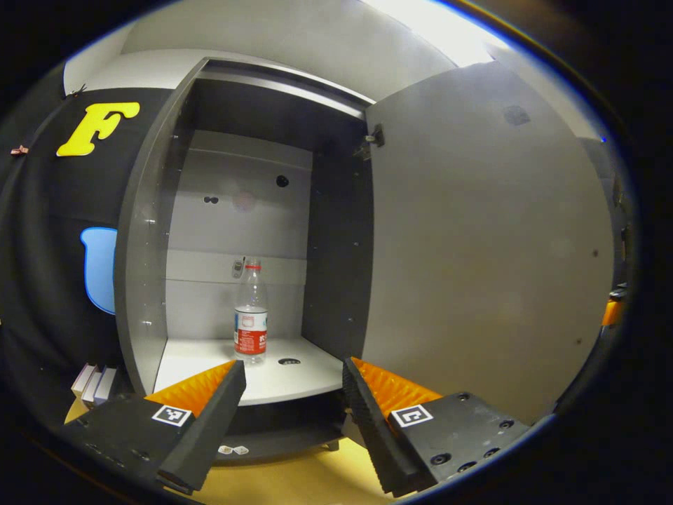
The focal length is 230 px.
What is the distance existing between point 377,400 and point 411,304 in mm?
224

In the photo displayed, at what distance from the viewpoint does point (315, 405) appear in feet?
1.507

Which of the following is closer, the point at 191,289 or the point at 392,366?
the point at 392,366

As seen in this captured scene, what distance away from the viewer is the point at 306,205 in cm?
60.3

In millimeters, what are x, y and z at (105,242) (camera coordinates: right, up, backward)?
(-662, 39, -390)

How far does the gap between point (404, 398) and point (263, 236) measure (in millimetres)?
504

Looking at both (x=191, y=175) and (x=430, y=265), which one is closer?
(x=430, y=265)

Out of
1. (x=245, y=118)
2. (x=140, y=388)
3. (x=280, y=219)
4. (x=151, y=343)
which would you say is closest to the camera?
(x=140, y=388)

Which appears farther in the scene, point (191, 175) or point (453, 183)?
point (191, 175)

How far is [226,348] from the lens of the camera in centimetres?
41.6

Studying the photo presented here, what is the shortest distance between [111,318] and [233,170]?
2.040 ft

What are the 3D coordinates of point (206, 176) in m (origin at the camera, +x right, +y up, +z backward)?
(-0.309, 0.218, -0.453)

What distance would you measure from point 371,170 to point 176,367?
1.785 feet

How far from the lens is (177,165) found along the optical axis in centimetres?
34.6

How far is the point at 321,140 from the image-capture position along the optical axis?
532 millimetres

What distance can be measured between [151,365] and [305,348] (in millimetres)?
359

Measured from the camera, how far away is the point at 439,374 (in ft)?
0.771

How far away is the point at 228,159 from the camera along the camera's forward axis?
0.486m

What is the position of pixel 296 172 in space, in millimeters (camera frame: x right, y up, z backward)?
(-104, 260, -593)

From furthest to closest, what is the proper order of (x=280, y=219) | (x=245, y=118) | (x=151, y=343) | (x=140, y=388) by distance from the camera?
(x=280, y=219) → (x=245, y=118) → (x=151, y=343) → (x=140, y=388)

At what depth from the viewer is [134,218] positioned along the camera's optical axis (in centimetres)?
16.2

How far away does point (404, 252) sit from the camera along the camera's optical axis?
325mm

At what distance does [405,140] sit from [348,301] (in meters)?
0.349
